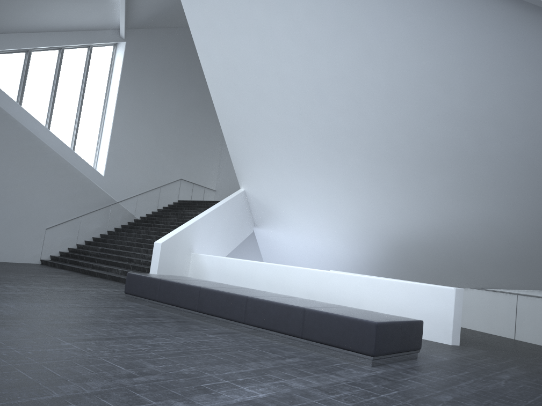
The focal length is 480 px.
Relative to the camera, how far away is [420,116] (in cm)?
1014

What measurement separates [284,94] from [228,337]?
767 centimetres

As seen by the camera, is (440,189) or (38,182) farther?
(38,182)

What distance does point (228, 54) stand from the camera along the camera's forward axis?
13.3 metres

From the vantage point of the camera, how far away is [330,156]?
13249mm

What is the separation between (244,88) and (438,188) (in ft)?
20.3

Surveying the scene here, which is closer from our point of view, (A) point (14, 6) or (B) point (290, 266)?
(B) point (290, 266)

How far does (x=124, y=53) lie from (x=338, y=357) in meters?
17.7

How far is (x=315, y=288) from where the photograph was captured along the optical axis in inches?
446

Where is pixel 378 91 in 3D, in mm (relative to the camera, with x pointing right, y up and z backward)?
(2371, 2453, -10458)

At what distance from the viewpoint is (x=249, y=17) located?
38.4ft

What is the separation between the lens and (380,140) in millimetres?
11465

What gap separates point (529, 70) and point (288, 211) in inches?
402

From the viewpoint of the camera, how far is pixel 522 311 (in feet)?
37.8

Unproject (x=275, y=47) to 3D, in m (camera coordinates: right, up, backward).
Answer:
(0.11, 3.85, -11.78)

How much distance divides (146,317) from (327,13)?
7.03 metres

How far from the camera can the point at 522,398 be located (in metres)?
5.36

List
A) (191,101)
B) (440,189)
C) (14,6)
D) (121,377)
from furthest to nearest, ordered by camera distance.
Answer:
(191,101), (14,6), (440,189), (121,377)

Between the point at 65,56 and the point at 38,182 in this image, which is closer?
the point at 38,182

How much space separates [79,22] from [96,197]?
261 inches

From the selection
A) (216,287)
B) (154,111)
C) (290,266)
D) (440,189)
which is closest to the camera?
(216,287)

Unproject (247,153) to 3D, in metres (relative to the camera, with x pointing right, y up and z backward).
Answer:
(-0.79, 1.71, -16.28)

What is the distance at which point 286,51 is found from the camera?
11.6 metres
